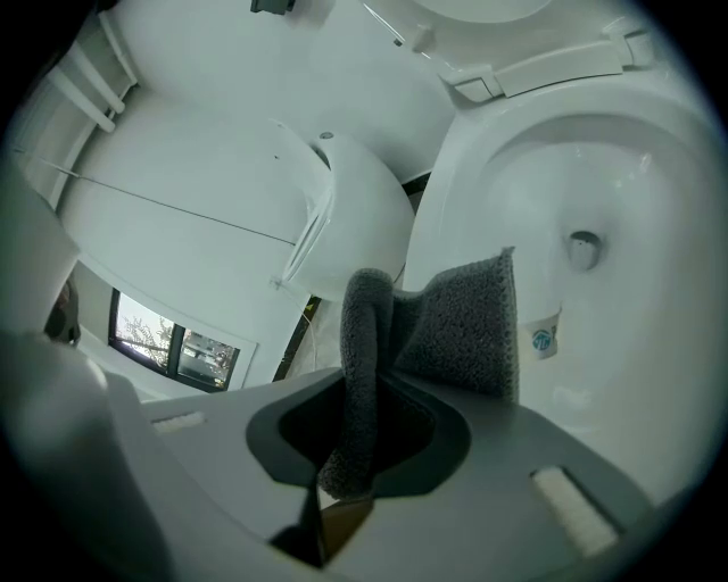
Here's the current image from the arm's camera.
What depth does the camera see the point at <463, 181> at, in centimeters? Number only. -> 16.7
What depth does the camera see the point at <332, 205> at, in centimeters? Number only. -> 53.5
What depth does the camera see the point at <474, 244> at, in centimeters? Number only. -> 16.8
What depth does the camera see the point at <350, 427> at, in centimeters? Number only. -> 8.5
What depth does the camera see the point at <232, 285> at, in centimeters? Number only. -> 110.1
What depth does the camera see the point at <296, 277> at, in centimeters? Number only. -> 60.5
